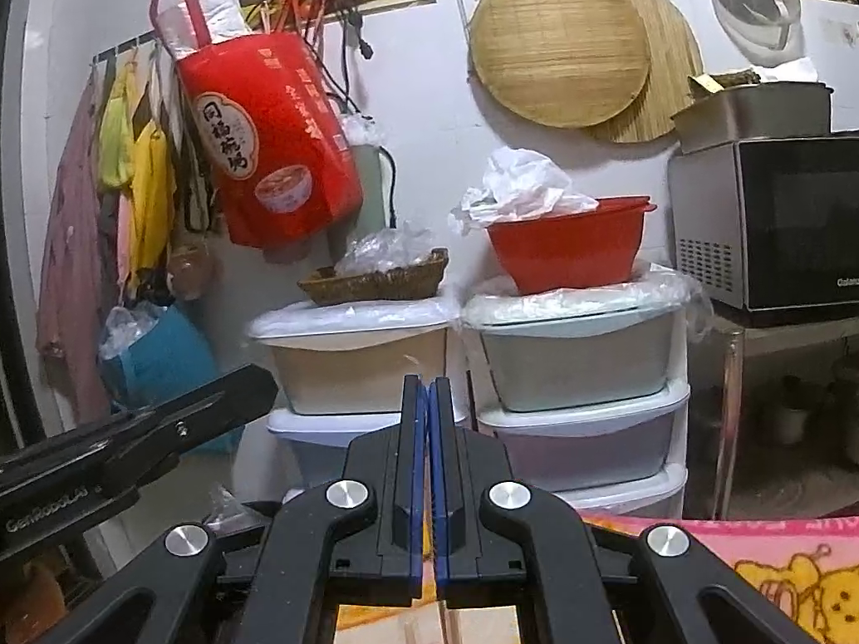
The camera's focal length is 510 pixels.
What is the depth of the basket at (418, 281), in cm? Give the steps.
True size ≈ 23.2 cm
Edge pixels: (306, 294), (444, 271)
Size in pixels = √((444 - 306)² + (294 - 271)²) = 140 px
Distance from the camera = focal length × true size / size in pixels = 510 × 23.2 / 140 = 84.5 cm
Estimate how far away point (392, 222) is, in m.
1.089
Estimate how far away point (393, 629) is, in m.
0.462
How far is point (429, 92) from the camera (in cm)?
105.2
